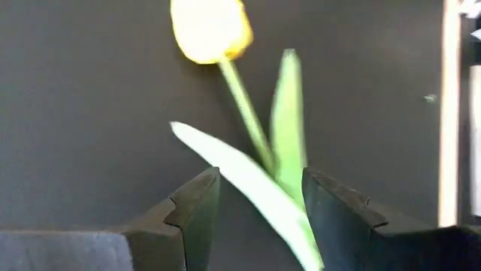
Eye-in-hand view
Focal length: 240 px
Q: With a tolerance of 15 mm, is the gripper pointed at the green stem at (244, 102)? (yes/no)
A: no
